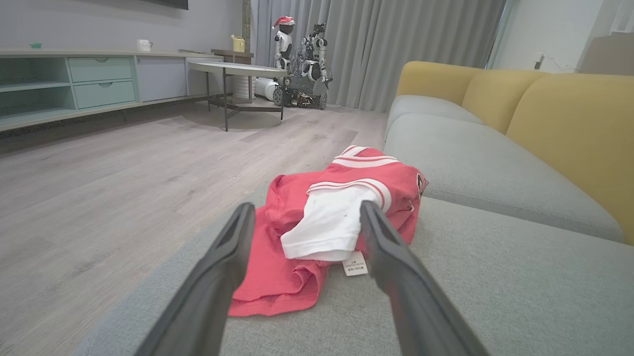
[request] Report the depth difference of point 43,93 with respect to the garment near 337,218.
[reply] 1.22 m.
[request] Estimate the distance from the camera to point 543,270.
[reply] 0.33 m.
[request] Is point 156,4 nearer the camera than point 276,51, or is it the reverse?
[reply] Point 156,4.
